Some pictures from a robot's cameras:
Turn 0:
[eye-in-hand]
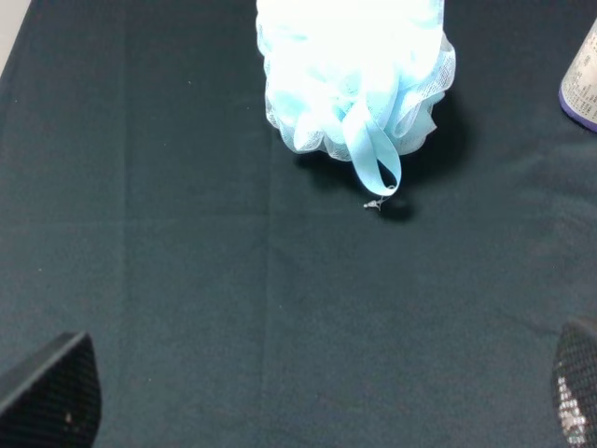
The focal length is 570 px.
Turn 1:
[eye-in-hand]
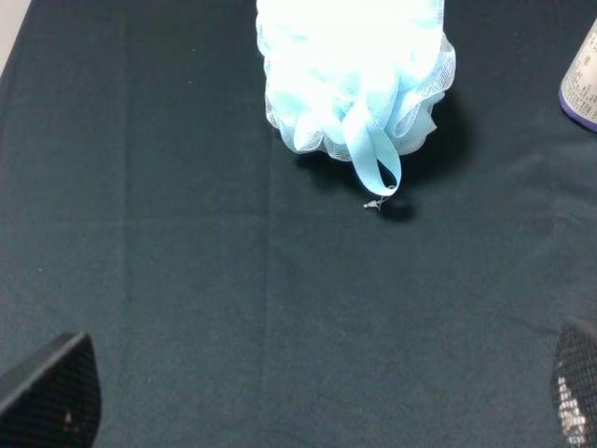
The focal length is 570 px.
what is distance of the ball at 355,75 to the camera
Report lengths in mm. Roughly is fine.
371 mm

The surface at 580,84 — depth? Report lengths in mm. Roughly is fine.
422 mm

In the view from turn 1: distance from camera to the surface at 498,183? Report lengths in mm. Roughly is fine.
417 mm

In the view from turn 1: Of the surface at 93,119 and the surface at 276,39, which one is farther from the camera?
the surface at 93,119

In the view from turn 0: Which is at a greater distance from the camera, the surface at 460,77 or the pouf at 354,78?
the surface at 460,77

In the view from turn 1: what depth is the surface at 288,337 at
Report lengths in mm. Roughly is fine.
361 mm

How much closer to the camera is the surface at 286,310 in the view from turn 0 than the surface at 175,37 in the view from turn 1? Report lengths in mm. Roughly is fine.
127 mm

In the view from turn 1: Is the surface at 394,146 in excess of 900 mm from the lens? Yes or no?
no

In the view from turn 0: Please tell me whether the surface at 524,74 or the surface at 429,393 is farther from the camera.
the surface at 524,74

